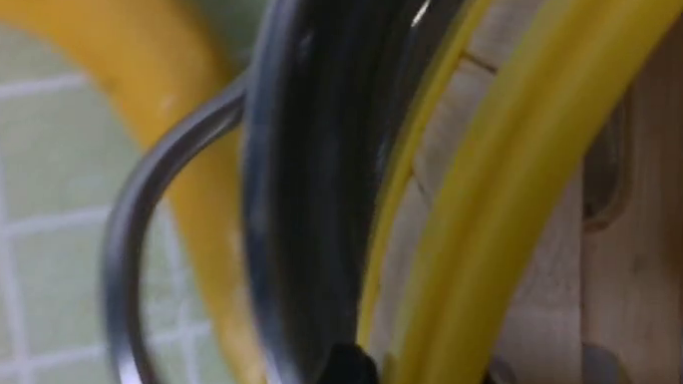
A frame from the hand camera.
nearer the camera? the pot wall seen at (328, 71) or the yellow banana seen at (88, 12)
The pot wall, by the look of it.
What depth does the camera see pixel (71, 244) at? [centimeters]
Approximately 26.7 cm.
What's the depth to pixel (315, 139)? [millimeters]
Its depth is about 213 mm.
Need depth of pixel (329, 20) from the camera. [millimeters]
Somewhere near 209 mm.
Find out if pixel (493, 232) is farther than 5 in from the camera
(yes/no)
No
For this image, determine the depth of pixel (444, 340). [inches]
About 3.1 in from the camera.
